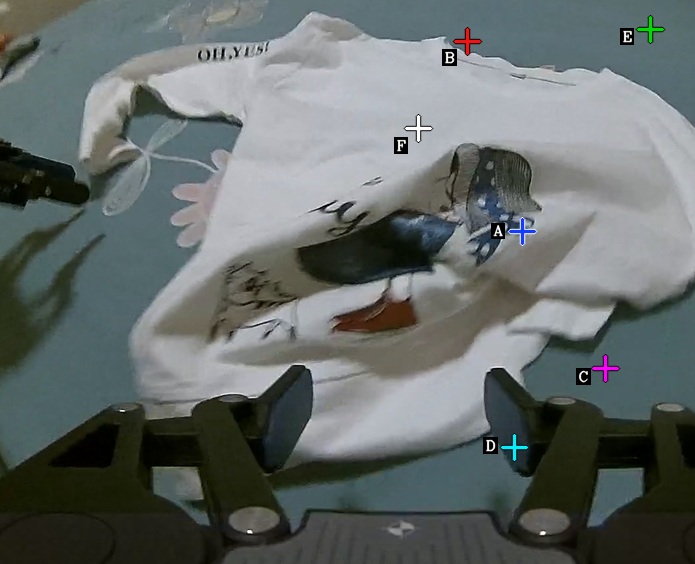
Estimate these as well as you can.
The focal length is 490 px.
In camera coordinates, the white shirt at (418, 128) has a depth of 37.6cm.
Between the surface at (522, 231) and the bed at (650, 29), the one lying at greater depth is the bed at (650, 29).
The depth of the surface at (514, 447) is 10.0cm.
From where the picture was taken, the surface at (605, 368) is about 22.9cm away.
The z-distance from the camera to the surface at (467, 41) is 49.5cm.
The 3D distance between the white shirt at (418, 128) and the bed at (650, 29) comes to 42.5cm.
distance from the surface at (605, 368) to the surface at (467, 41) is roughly 41.3cm
